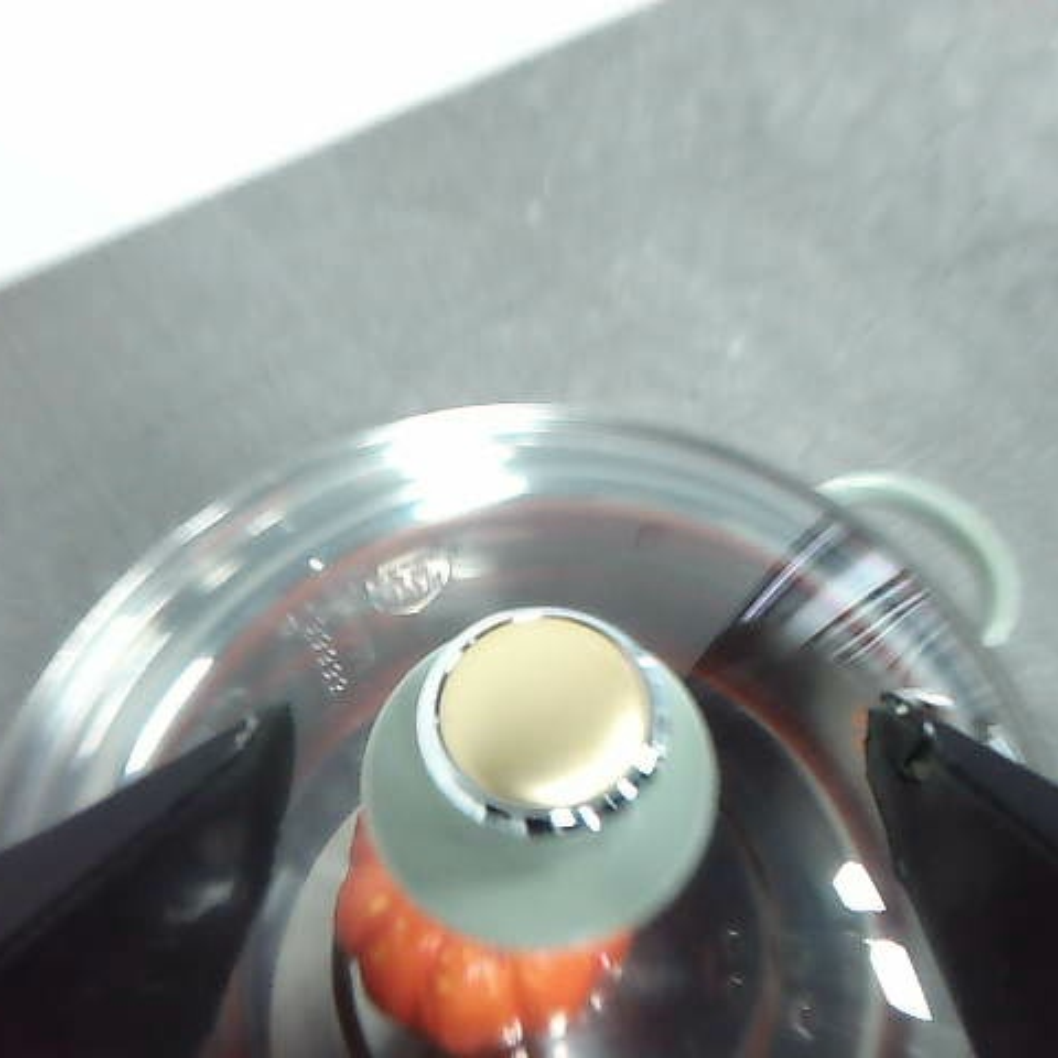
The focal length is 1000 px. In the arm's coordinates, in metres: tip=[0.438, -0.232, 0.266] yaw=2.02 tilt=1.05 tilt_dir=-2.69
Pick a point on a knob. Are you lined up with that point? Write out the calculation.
Knob: pixel (541, 790)
Where the gripper would land if it went straight down: (592, 928)
Gap right in the image: about -0.009 m
Gap up in the image: about 0.018 m
Image right, in the arm's axes = (cos(yaw), sin(yaw)) = (cos(2.02), sin(2.02)) = (-0.434, 0.901)
Image up, in the arm's axes = (-sin(yaw), cos(yaw)) = (-0.901, -0.434)
Move = gap right * image right + gap up * image up = -0.009 * (-0.434, 0.901) + 0.018 * (-0.901, -0.434) = (-0.012, -0.016) m
New position = tip + move = (0.438, -0.232) + (-0.012, -0.016) = (0.426, -0.248) m
Distance to move = sqrt((-0.012)^2 + (-0.016)^2) = 0.02000 m
Lined up (within 0.02 m)? 0.02000 >= 0.02, so no
